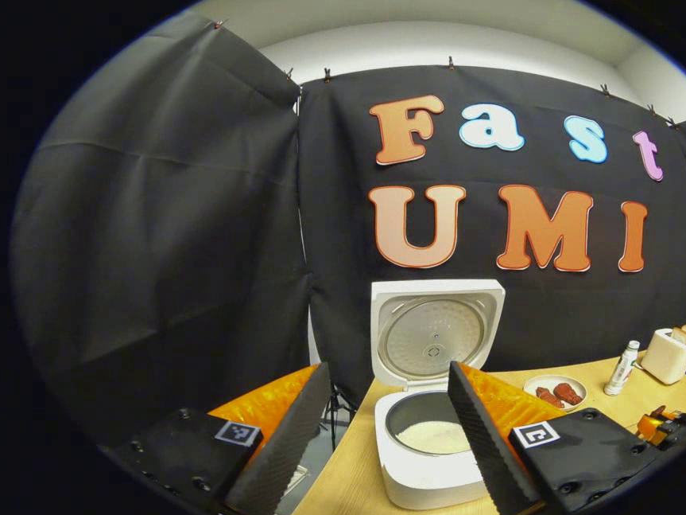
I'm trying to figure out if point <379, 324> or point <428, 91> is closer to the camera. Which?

point <379, 324>

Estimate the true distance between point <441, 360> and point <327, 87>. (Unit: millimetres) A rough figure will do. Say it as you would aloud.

one thousand three hundred six millimetres

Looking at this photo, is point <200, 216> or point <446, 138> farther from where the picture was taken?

point <446, 138>

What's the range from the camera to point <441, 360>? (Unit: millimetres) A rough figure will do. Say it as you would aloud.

four hundred forty-six millimetres

